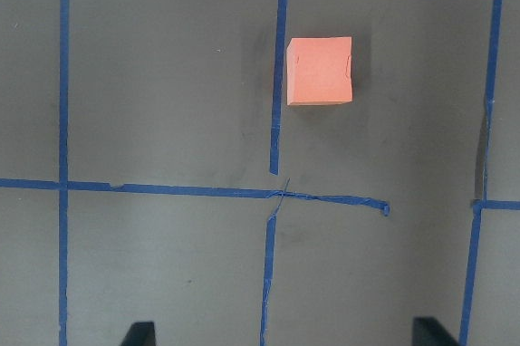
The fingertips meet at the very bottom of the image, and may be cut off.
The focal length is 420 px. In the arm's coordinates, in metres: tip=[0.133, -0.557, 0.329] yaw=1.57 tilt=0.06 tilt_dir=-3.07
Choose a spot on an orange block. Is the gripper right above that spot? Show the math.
Orange block: pixel (320, 72)
Spot straight below the gripper: (264, 215)
Offset right in the image ≈ 0.057 m
Offset up in the image ≈ 0.148 m
Image right, in the arm's axes = (cos(yaw), sin(yaw)) = (cos(1.57), sin(1.57)) = (0.001, 1.000)
Image up, in the arm's axes = (-sin(yaw), cos(yaw)) = (-1.000, 0.001)
Move = offset right × image right + offset up × image up = 0.057 × (0.001, 1.000) + 0.148 × (-1.000, 0.001) = (-0.148, 0.057) m
New position = tip + move = (0.133, -0.557) + (-0.148, 0.057) = (-0.015, -0.500) m
Length of the move = √((-0.148)² + 0.057²) = 0.159 m
Lined up (within 0.02 m)? 0.159 ≥ 0.02, so no
